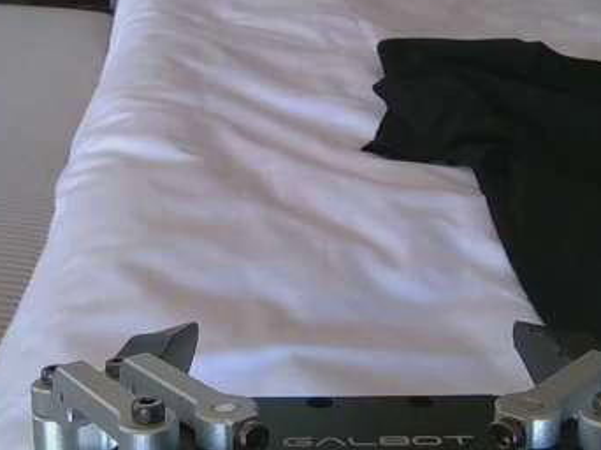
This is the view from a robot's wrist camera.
pixel [514, 157] depth (from camera) - 49.5cm
less depth (pixel [267, 2] vs pixel [78, 64]) - pixel [267, 2]
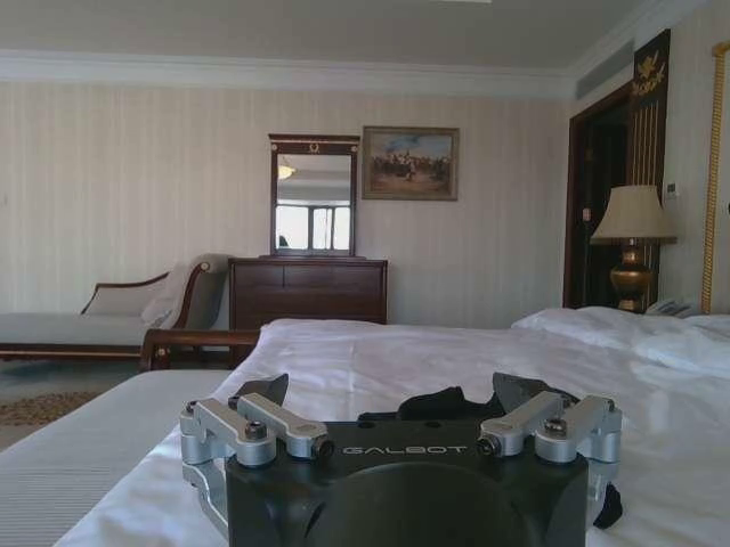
the clothes located at [439, 401] depth (from camera) - 62.0cm
less depth (pixel [64, 431] vs pixel [225, 24]) - pixel [64, 431]
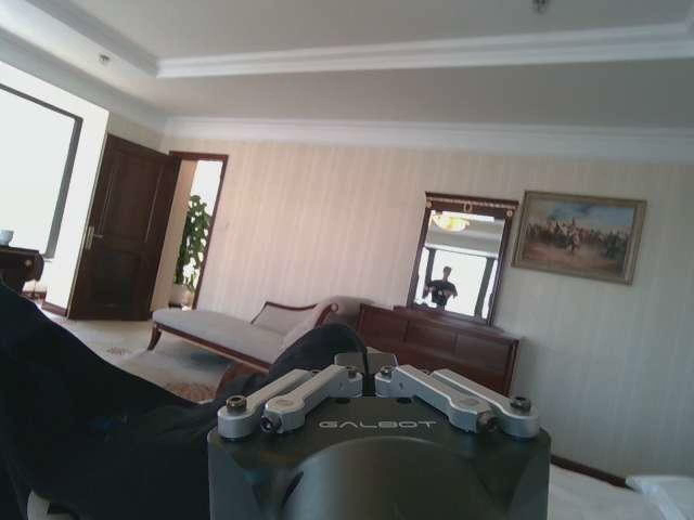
pixel [538, 184] depth (from camera) - 324.1cm
less depth (pixel [331, 50] vs pixel [130, 64]) - pixel [331, 50]
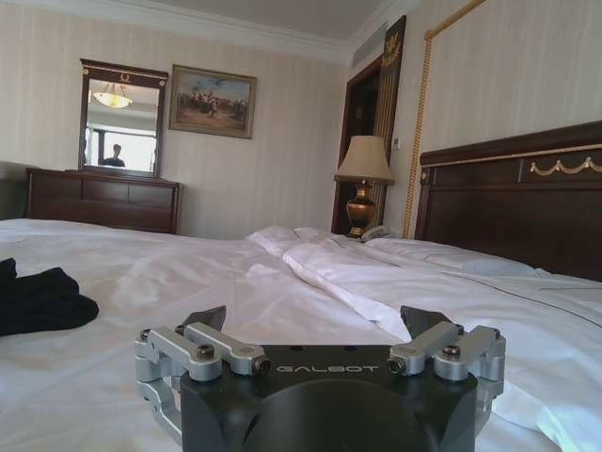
the clothes located at [42, 299] depth (from camera) - 58.6cm
less depth (pixel [308, 199] vs pixel [474, 131]) - pixel [474, 131]
